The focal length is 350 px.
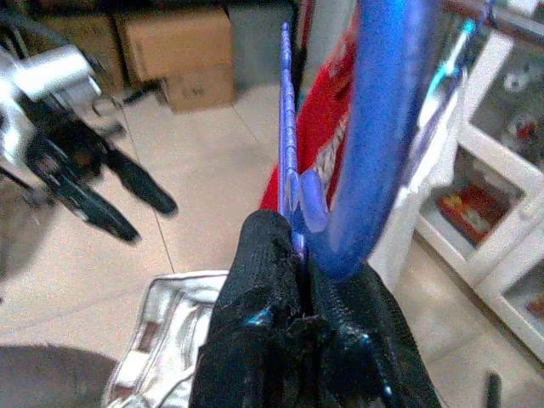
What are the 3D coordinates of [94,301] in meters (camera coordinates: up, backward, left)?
(-0.284, -0.950, 0.499)

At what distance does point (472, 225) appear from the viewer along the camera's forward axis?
3.512 ft

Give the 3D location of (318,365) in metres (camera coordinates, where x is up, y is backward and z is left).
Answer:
(-0.030, -0.061, -0.008)

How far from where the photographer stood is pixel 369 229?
61 mm

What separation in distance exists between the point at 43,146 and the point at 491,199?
113.8 cm

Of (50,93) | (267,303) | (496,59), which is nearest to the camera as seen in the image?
(267,303)

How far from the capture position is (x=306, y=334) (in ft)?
0.198

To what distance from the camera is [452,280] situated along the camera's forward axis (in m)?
1.075

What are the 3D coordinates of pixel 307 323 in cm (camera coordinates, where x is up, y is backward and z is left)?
(-2.2, -6.1, -0.6)

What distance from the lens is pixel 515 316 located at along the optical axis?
92.8 cm

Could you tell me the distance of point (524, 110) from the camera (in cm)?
89.5

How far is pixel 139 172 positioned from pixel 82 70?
0.097 metres

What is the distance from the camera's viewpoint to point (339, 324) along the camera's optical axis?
60 millimetres

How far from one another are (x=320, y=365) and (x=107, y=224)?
260 millimetres

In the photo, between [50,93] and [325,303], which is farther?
[50,93]

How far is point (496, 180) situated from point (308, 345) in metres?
1.070

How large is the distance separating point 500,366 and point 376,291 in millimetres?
1111

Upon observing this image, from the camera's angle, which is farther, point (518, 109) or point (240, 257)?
point (518, 109)

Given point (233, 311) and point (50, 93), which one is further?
point (50, 93)

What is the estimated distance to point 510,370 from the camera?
35.51 inches

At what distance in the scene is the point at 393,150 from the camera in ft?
0.178

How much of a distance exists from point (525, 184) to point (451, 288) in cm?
38.9

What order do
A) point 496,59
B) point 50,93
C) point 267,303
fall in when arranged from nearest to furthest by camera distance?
1. point 267,303
2. point 50,93
3. point 496,59
